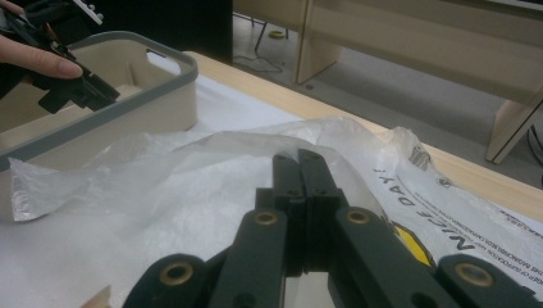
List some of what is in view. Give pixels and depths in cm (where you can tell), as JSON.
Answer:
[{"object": "bin", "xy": [159, 96], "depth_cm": 31.9}, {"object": "bag", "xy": [192, 193]}]

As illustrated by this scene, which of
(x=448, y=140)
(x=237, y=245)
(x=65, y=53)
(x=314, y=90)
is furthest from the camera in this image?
(x=314, y=90)

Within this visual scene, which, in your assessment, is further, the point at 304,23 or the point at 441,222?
the point at 304,23

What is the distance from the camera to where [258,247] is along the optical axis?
0.061m

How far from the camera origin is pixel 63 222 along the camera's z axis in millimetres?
277

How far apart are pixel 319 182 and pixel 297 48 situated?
1810 millimetres

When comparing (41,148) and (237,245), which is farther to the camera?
(41,148)

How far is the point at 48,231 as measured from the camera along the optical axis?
26.9cm

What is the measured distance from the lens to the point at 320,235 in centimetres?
8.1

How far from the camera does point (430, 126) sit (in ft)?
5.462

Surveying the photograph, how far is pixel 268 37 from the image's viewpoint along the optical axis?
248.2 centimetres

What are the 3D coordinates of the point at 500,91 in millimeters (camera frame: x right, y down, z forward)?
(1064, -294, 1277)

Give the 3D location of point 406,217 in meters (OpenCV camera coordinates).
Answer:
(0.135, 0.062, 0.275)

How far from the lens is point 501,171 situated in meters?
1.381

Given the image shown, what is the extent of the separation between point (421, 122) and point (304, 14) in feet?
3.142

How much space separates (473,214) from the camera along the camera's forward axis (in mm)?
271

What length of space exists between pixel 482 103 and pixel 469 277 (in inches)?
93.66

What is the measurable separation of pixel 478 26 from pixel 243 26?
1.973 metres
